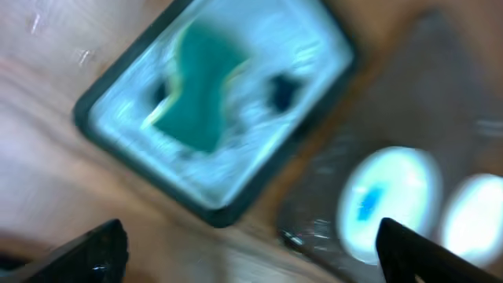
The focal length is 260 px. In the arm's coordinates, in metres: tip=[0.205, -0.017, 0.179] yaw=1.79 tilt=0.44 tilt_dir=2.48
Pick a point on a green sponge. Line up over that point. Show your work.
Green sponge: pixel (189, 117)
Going straight down, the gripper lands at: (189, 143)
Offset right in the picture ≈ 0.001 m
Offset up in the picture ≈ 0.027 m
Picture right, in the arm's axes = (cos(yaw), sin(yaw)) = (cos(1.79), sin(1.79)) = (-0.217, 0.976)
Picture up, in the arm's axes = (-sin(yaw), cos(yaw)) = (-0.976, -0.217)
Move = offset right * picture right + offset up * picture up = 0.001 * (-0.217, 0.976) + 0.027 * (-0.976, -0.217) = (-0.027, -0.005) m
Target = tip + move = (0.205, -0.017) + (-0.027, -0.005) = (0.178, -0.022) m
Length of the move = sqrt((-0.027)^2 + (-0.005)^2) = 0.027 m
Lined up to begin with (within 0.02 m)? 0.027 >= 0.02, so no
